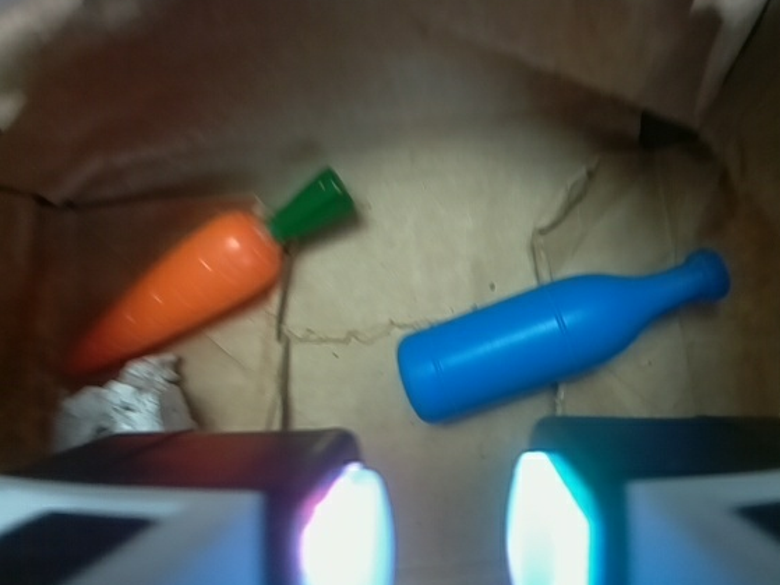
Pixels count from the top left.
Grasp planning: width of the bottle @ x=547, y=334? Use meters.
about 0.032 m
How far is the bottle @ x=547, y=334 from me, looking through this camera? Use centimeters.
about 14.8 cm
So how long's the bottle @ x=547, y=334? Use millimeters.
about 118 mm
